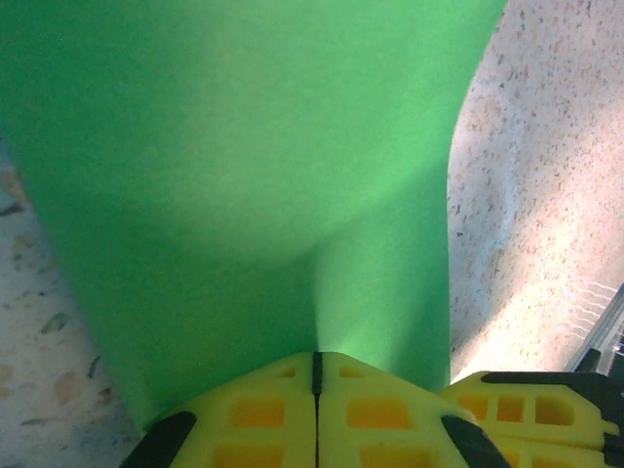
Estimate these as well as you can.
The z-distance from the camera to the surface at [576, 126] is 7 in.
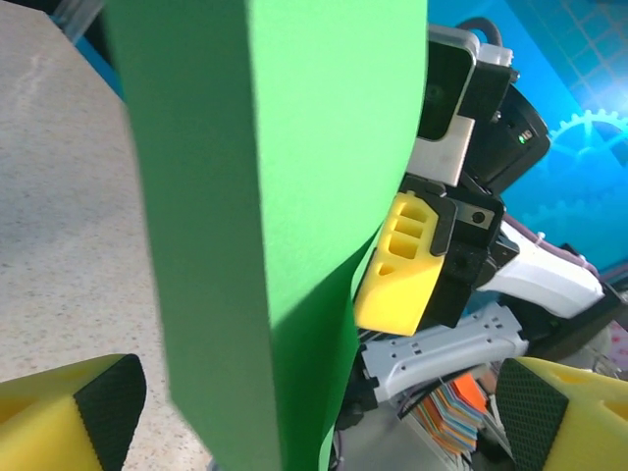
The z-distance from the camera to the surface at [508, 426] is 3 in.
